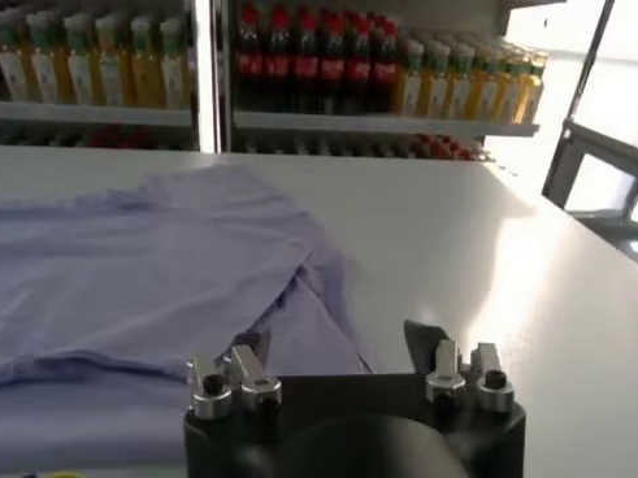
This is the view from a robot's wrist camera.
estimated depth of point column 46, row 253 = 388 mm
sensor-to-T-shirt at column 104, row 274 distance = 366 mm
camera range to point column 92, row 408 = 250 mm
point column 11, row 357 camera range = 279 mm
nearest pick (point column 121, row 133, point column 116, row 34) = Point column 116, row 34
